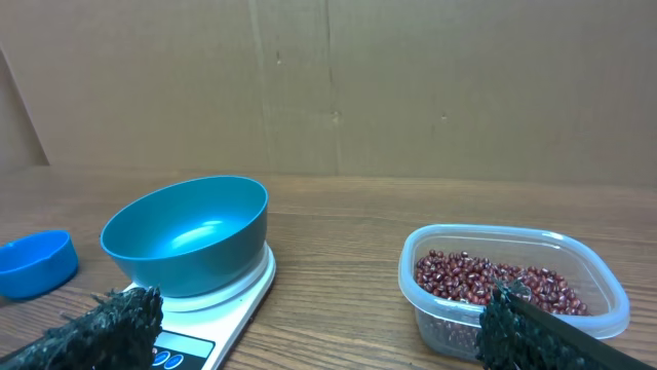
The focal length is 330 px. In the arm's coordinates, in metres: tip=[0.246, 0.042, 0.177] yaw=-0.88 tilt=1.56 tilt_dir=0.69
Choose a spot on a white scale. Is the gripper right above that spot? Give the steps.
White scale: pixel (210, 321)
Where the gripper would land: below the picture
Error right in the picture ≈ -0.123 m
Error up in the picture ≈ 0.159 m
Picture right, in the arm's axes = (cos(yaw), sin(yaw)) = (cos(-0.88), sin(-0.88)) = (0.637, -0.771)
Picture up, in the arm's axes = (-sin(yaw), cos(yaw)) = (0.771, 0.637)
Move = error right × picture right + error up × picture up = -0.123 × (0.637, -0.771) + 0.159 × (0.771, 0.637) = (0.044, 0.196) m
New position = tip + move = (0.246, 0.042) + (0.044, 0.196) = (0.290, 0.238) m
Distance to move = √(0.044² + 0.196²) = 0.201 m
Lined up (within 0.02 m)? 0.201 ≥ 0.02, so no
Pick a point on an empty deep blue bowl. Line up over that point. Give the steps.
Empty deep blue bowl: pixel (188, 231)
Where the gripper would land: below the picture
Error right in the picture ≈ -0.185 m
Error up in the picture ≈ 0.280 m
Picture right, in the arm's axes = (cos(yaw), sin(yaw)) = (cos(-0.88), sin(-0.88)) = (0.637, -0.771)
Picture up, in the arm's axes = (-sin(yaw), cos(yaw)) = (0.771, 0.637)
Move = error right × picture right + error up × picture up = -0.185 × (0.637, -0.771) + 0.280 × (0.771, 0.637) = (0.098, 0.321) m
New position = tip + move = (0.246, 0.042) + (0.098, 0.321) = (0.344, 0.363) m
Distance to move = √(0.098² + 0.321²) = 0.336 m
Lined up before the move (within 0.02 m)? 0.336 ≥ 0.02, so no
